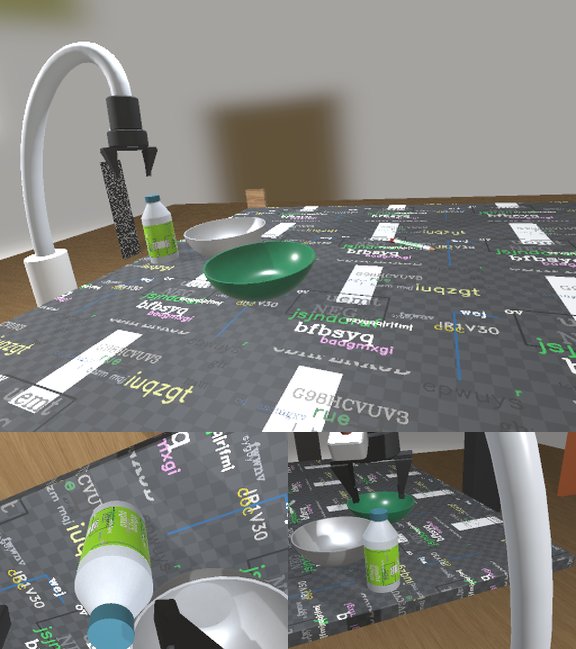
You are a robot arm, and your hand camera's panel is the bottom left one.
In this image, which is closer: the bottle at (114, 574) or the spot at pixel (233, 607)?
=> bottle at (114, 574)
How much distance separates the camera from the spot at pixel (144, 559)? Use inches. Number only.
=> 8.9
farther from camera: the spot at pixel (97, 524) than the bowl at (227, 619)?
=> No
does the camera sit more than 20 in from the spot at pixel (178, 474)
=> No
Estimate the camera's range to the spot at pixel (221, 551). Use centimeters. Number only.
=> 33.4
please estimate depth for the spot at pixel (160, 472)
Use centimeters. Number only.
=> 28.1
